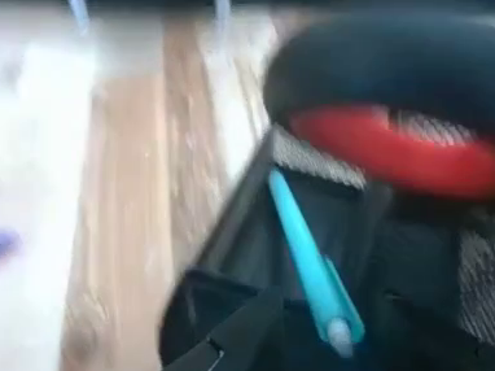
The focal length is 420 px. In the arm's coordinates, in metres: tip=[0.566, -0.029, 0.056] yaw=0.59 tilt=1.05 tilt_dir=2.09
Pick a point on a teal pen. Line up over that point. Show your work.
Teal pen: pixel (309, 260)
Spot straight below the gripper: (332, 301)
Offset right in the image: about -0.003 m
Offset up in the image: about 0.024 m
Image right, in the arm's axes = (cos(yaw), sin(yaw)) = (cos(0.59), sin(0.59)) = (0.831, 0.556)
Image up, in the arm's axes = (-sin(yaw), cos(yaw)) = (-0.556, 0.831)
Move = offset right * image right + offset up * image up = -0.003 * (0.831, 0.556) + 0.024 * (-0.556, 0.831) = (-0.016, 0.018) m
Goal = tip + move = (0.566, -0.029) + (-0.016, 0.018) = (0.550, -0.011) m
Distance to move = sqrt((-0.016)^2 + 0.018^2) = 0.024 m
Lined up before moving (within 0.02 m)? 0.024 >= 0.02, so no
